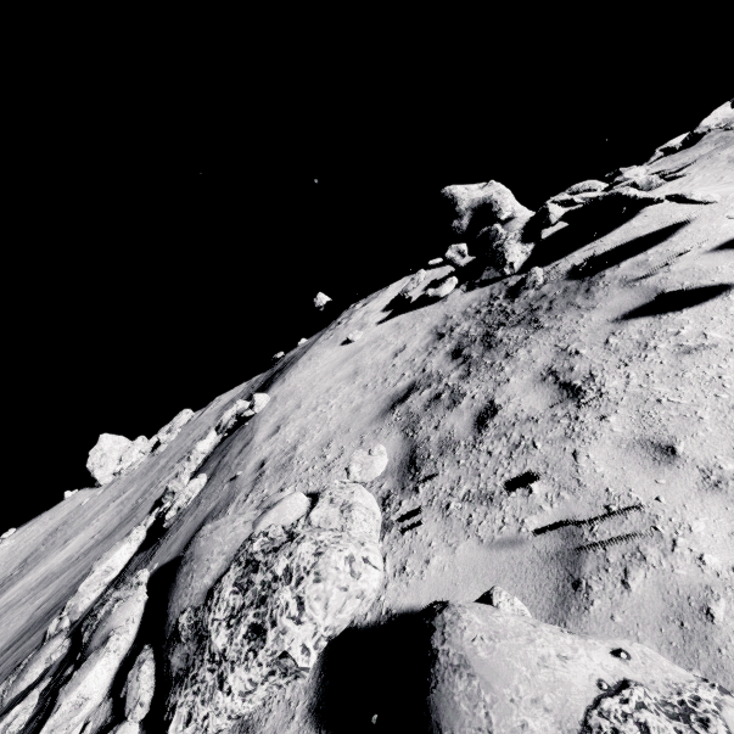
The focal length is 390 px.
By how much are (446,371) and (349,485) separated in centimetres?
342

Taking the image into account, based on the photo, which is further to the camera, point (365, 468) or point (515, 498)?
point (365, 468)

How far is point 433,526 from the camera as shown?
398 centimetres

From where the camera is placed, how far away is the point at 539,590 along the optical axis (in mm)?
2853

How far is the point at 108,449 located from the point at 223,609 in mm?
31672

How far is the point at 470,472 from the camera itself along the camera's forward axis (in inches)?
171

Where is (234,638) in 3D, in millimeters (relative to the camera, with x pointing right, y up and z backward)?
(-1068, -2183, -3179)

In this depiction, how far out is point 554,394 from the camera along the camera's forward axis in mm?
4656

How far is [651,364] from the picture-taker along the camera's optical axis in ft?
13.8

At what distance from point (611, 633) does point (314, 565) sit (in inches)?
79.8

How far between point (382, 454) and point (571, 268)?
602cm

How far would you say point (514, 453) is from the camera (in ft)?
13.8

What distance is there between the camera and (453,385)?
6334 millimetres

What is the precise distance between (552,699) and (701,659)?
2.74 feet

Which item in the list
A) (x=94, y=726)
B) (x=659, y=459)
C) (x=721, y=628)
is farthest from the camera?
(x=94, y=726)

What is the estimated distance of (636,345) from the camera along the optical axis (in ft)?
15.2

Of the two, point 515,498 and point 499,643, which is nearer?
point 499,643

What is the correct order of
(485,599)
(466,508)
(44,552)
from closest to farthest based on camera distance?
(485,599), (466,508), (44,552)

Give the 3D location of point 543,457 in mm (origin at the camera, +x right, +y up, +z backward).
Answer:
(1761, -897, -3909)

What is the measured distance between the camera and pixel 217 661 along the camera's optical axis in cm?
318

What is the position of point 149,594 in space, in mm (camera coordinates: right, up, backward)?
(-3239, -3380, -5855)

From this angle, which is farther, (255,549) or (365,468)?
(365,468)

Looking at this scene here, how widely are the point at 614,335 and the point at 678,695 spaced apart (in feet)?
13.6
